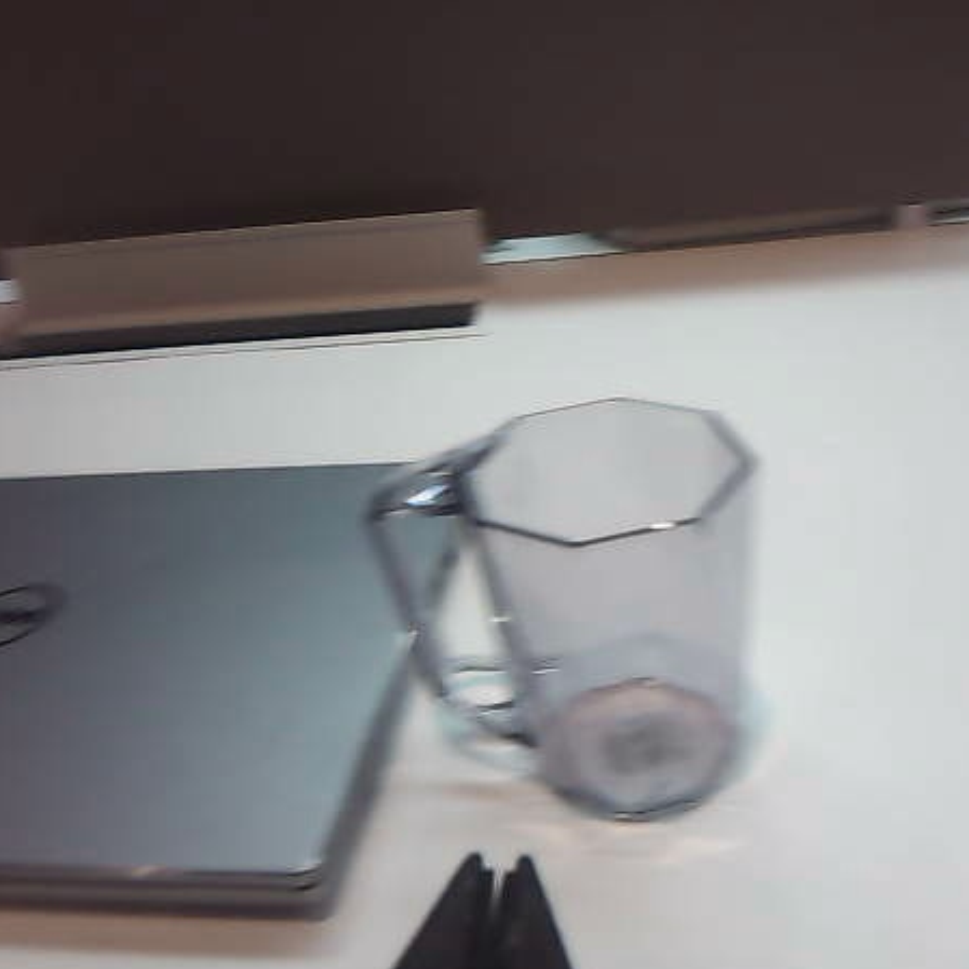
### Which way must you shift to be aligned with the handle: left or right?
Left.

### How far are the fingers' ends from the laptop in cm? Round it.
28 cm.

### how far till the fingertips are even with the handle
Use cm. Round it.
17 cm.

